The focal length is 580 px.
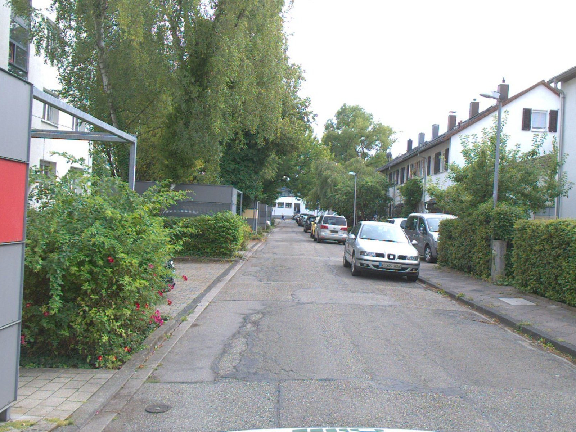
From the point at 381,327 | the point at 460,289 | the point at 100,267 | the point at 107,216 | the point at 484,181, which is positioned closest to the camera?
the point at 100,267

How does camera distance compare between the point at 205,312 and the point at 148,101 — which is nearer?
the point at 205,312

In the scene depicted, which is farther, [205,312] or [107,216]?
[205,312]

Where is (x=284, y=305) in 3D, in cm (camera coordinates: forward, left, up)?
(984, 5, -144)

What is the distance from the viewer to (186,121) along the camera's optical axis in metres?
18.6

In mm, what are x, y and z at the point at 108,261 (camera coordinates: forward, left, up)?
(5925, 1806, -433)

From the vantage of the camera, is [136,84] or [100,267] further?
[136,84]

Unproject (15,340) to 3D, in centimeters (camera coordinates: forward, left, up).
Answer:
(415, 191, -83)

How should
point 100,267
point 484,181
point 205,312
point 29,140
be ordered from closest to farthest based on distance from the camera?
point 29,140
point 100,267
point 205,312
point 484,181

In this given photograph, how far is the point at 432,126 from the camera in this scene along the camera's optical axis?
52246mm

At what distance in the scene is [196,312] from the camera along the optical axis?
9.01 metres

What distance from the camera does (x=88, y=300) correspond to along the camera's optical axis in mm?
5909

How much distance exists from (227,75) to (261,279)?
5885 mm

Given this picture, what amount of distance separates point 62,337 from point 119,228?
1178 mm

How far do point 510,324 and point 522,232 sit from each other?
4040 mm

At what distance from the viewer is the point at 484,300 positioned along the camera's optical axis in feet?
36.8

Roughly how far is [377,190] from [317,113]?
12238 mm

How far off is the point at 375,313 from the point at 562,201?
1240 centimetres

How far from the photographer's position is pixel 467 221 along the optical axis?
16.3 m

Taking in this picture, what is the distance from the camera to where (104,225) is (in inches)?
240

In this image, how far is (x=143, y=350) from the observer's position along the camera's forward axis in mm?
6246

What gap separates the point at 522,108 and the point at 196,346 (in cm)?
3045

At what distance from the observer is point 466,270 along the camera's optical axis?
16783 mm
